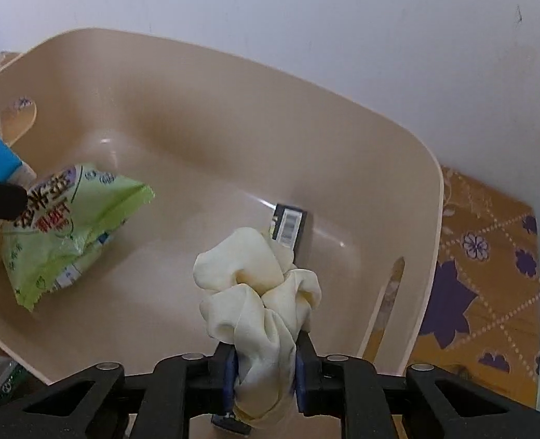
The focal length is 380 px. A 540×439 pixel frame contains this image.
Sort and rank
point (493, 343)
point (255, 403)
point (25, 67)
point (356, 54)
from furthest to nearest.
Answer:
point (356, 54), point (493, 343), point (25, 67), point (255, 403)

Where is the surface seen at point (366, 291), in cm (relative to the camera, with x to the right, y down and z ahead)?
(6.3, 4.7, 24.6)

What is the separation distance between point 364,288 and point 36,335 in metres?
0.226

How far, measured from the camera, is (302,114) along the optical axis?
0.750 ft

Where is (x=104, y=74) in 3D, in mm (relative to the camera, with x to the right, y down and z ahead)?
(-124, -112, 261)

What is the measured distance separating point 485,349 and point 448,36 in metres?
0.246

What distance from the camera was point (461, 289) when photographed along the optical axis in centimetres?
27.9

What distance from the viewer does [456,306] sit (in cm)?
27.0

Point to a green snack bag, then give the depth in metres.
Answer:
(67, 230), 0.213 metres

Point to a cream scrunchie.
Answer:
(259, 298)

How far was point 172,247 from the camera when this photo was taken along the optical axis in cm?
26.6

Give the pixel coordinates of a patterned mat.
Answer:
[482, 272]

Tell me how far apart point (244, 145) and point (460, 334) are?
0.690 ft

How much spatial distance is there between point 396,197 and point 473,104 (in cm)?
15.7

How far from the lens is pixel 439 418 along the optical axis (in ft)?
0.204

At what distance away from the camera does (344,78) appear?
32.8 cm

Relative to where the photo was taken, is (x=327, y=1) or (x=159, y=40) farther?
(x=327, y=1)

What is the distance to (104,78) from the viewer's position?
26.3 centimetres

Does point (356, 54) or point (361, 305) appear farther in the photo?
point (356, 54)

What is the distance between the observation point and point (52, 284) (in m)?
0.208
